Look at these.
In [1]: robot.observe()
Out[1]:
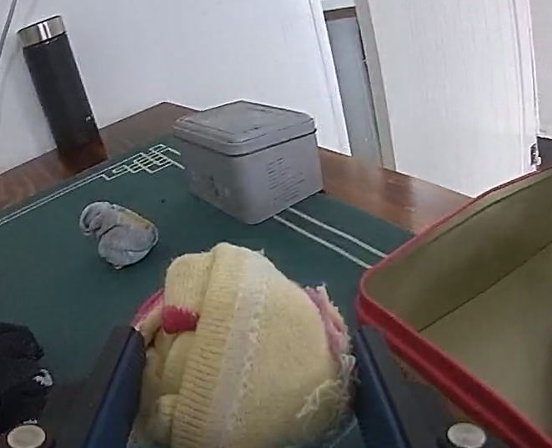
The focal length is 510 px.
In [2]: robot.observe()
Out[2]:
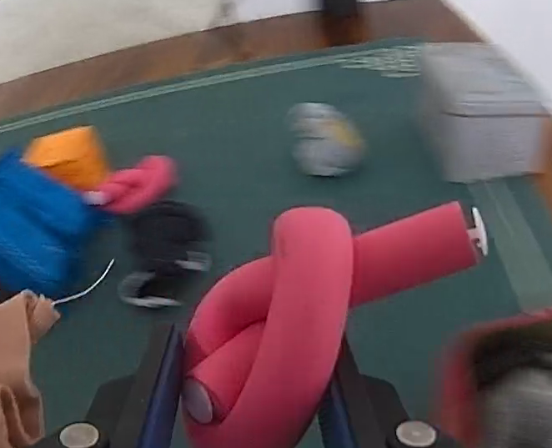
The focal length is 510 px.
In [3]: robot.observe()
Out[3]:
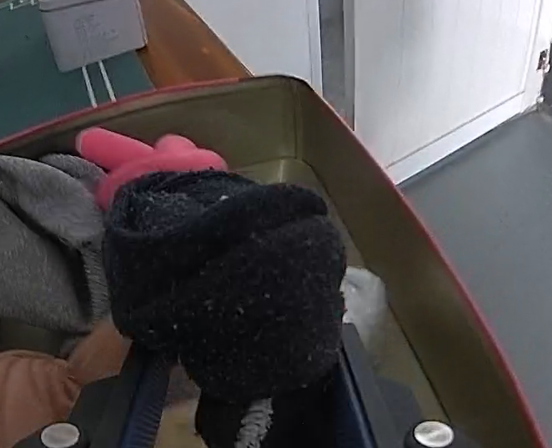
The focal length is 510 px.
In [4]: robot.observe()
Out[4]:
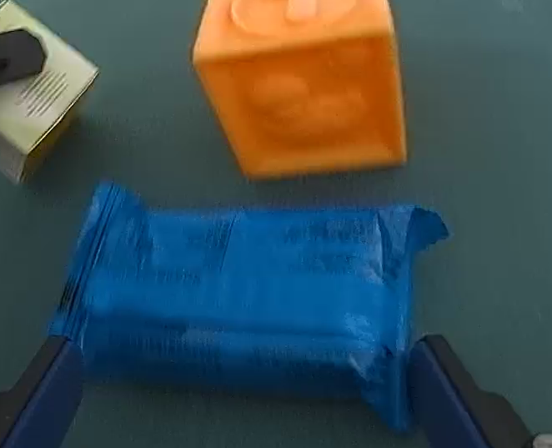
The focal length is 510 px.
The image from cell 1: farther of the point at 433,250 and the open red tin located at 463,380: the point at 433,250
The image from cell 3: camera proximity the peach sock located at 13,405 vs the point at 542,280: the peach sock located at 13,405
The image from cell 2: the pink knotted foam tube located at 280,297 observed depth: 97 mm
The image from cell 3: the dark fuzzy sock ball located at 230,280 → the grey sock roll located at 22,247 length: 101 mm
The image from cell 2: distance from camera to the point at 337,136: 372 mm
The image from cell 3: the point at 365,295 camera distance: 186 mm
